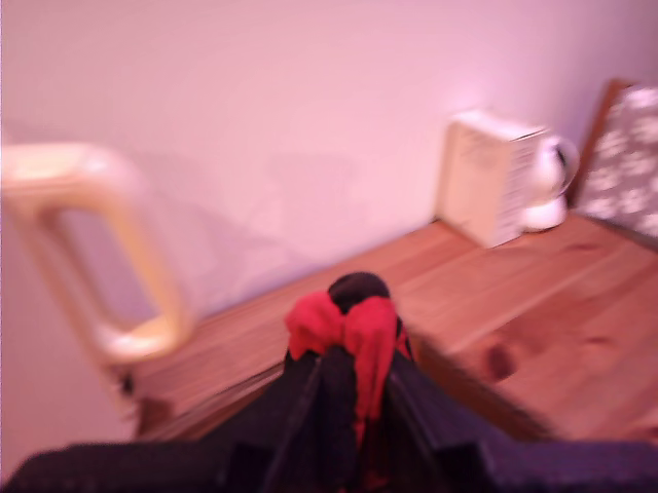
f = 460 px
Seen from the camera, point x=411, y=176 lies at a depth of 56.8 centimetres.
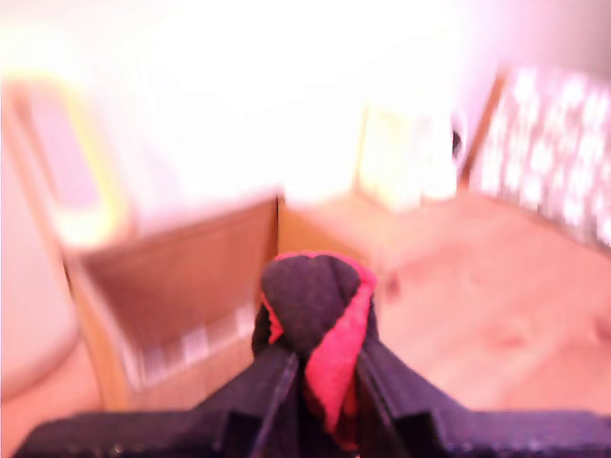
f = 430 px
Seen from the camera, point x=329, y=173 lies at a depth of 62.3 centimetres.
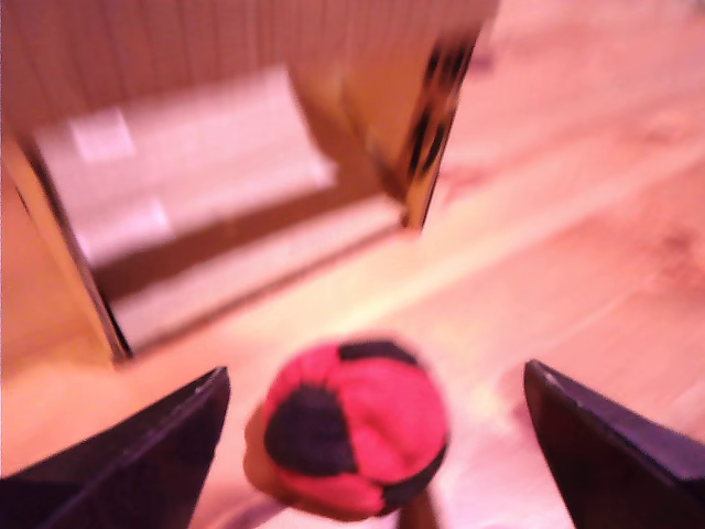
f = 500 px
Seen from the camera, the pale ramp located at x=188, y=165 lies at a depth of 21.2 centimetres.
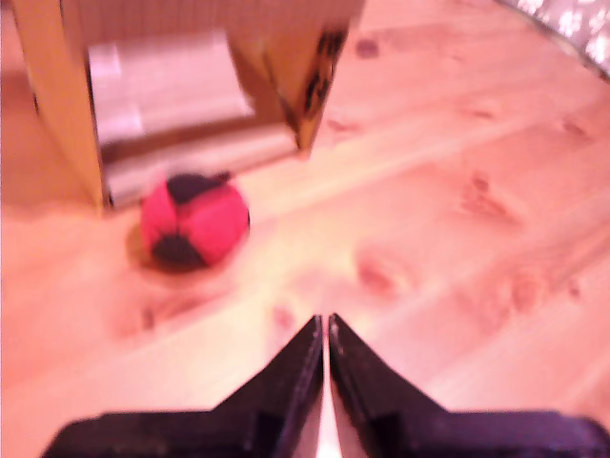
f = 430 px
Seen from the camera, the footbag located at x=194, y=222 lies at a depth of 21.3 centimetres.
